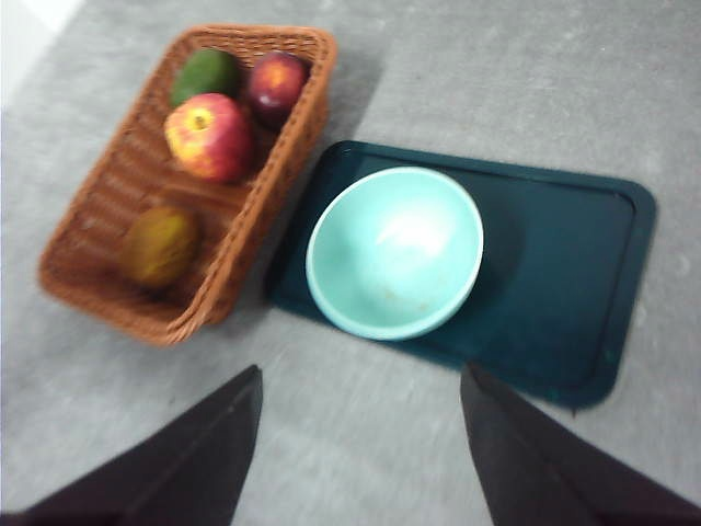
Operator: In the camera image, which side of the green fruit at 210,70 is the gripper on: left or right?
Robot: right
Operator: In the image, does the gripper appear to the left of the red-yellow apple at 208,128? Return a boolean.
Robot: False
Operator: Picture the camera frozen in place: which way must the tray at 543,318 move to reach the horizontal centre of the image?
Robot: left
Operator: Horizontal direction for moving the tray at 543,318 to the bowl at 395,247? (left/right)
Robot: left
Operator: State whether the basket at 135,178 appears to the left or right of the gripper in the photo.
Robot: left
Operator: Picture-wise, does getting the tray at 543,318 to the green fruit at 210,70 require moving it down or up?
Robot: up
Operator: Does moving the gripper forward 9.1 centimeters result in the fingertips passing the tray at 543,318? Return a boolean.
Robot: False
